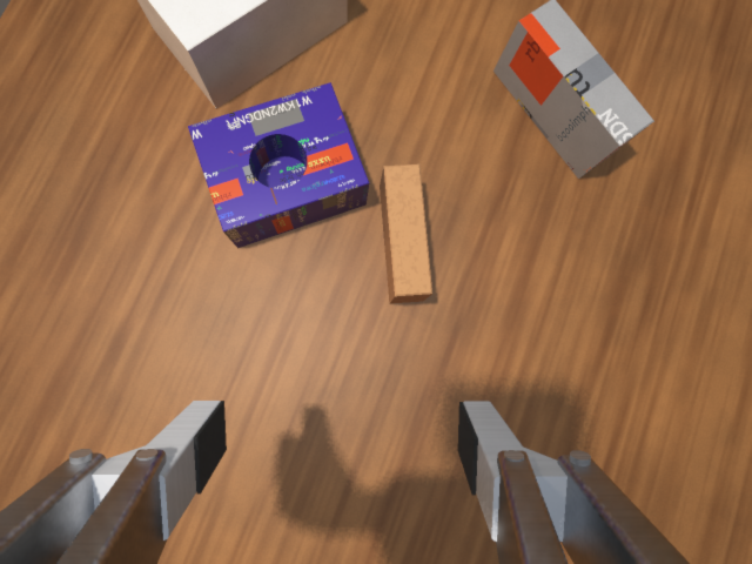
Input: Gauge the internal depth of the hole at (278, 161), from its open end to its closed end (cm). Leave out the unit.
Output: 3
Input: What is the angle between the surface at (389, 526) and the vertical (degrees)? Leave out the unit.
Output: 90
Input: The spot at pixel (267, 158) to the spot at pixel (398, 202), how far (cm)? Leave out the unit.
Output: 8
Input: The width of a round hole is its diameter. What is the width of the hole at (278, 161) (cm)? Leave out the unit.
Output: 3
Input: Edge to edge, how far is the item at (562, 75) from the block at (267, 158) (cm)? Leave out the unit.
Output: 10
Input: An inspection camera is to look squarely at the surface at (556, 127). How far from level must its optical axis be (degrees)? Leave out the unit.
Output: 0
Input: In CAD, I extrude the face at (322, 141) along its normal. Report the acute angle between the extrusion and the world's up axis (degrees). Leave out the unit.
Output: 0
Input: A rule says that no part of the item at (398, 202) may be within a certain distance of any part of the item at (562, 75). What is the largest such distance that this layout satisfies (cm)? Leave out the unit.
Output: 8
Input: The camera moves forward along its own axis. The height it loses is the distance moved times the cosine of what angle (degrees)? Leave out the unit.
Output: 10
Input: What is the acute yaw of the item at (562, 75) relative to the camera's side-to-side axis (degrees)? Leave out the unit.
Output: 54
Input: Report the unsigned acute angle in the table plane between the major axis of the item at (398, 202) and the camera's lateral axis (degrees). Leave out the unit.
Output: 85
